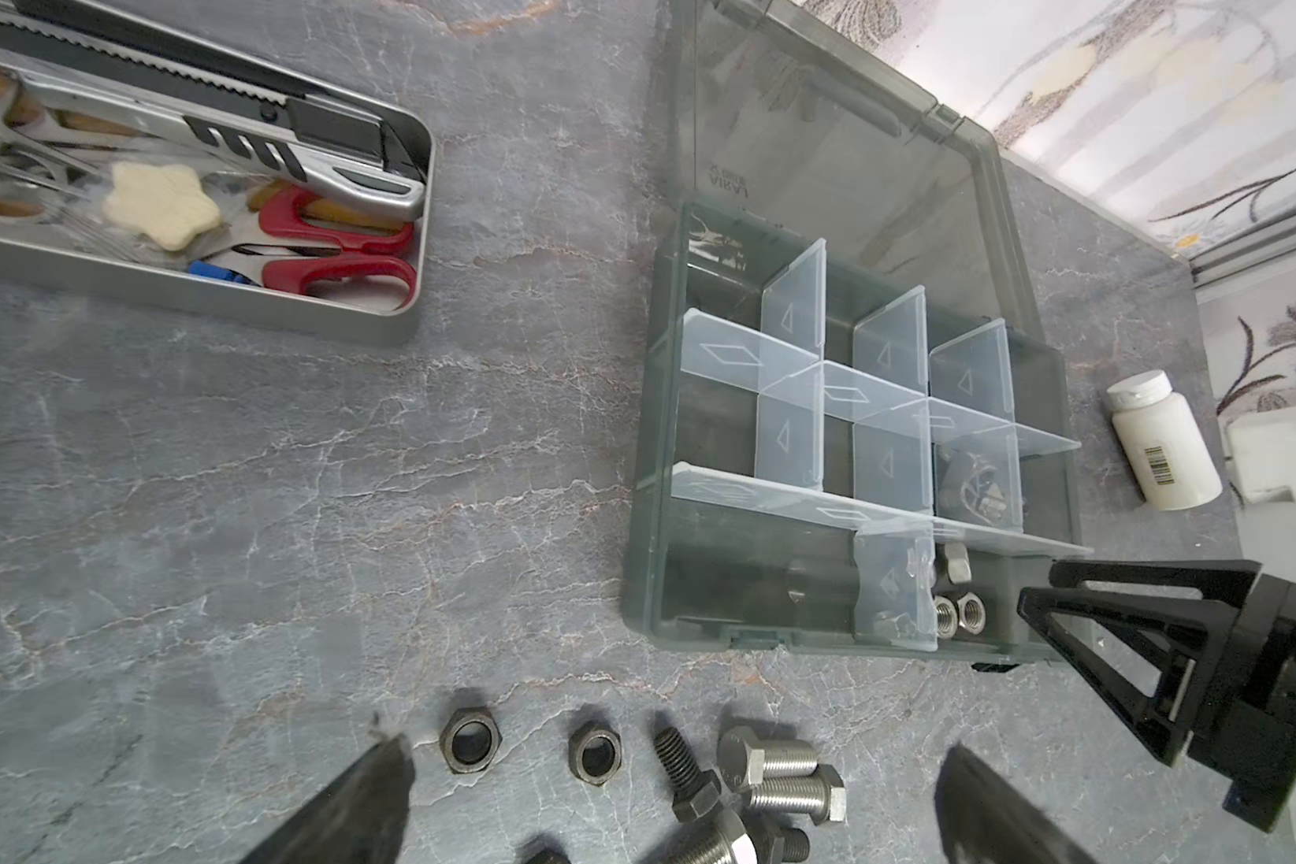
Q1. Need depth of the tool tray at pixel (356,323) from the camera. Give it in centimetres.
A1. 20.4 centimetres

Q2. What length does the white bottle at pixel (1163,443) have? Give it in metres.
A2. 0.113 metres

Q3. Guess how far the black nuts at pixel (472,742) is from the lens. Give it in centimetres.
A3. 21.2 centimetres

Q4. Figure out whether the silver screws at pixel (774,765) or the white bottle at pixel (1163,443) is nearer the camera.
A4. the silver screws

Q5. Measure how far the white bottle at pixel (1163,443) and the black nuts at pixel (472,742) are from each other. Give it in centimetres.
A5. 55.2 centimetres

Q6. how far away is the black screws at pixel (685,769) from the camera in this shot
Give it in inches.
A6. 9.2 inches

